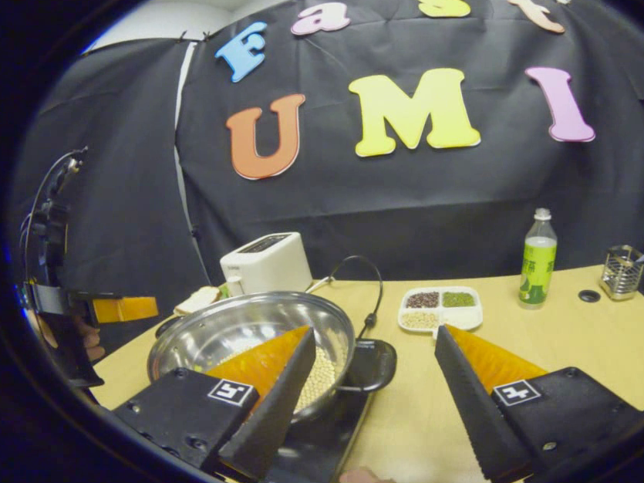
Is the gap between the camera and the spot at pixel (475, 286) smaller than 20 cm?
No.
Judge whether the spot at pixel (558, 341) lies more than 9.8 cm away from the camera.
Yes.
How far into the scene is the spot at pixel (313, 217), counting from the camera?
77 cm.
